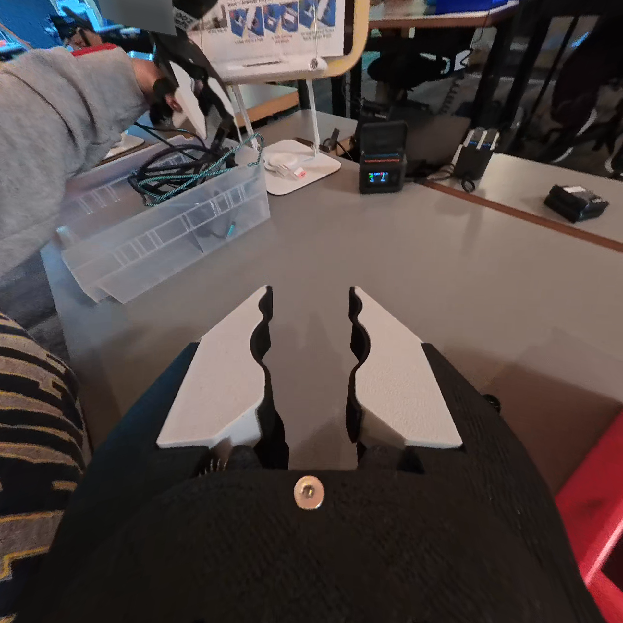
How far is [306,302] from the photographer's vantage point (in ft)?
1.082

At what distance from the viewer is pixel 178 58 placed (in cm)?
36.5

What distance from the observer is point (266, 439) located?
8.90 inches

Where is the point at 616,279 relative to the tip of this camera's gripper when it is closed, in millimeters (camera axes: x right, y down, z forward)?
(347, -24, 144)

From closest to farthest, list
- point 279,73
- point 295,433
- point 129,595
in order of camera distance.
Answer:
point 129,595, point 295,433, point 279,73

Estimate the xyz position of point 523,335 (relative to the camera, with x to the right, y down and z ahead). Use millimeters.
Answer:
(218, 25, 269)

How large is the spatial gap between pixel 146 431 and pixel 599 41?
6.889ft

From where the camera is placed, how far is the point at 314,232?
0.417m

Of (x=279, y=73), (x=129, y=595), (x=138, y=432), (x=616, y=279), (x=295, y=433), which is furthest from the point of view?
(x=279, y=73)

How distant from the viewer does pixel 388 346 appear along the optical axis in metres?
0.092

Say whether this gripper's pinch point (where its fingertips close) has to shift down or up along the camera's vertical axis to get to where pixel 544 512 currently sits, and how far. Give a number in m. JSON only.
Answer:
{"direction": "down", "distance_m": 0.052}

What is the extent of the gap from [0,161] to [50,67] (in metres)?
0.140

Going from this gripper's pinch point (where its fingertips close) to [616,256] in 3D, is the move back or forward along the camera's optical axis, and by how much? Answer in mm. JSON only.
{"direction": "forward", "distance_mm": 163}

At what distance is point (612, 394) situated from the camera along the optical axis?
0.226 m

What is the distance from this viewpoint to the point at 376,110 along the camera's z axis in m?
0.583

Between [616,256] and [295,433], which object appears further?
[616,256]

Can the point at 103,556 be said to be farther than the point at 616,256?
No

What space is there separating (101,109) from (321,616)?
529 mm

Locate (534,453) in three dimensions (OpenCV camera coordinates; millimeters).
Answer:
(177, 113, 207)

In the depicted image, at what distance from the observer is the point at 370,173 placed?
1.430 feet

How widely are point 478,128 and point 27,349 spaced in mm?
680

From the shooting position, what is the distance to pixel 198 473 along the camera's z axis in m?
0.058

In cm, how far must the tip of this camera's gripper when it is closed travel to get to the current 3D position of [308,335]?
15.2

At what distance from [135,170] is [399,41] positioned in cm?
188.6

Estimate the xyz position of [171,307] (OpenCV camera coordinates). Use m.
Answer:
(-0.190, -0.005, 0.353)

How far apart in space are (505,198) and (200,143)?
0.534 m

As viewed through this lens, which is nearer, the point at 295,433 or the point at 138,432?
the point at 138,432
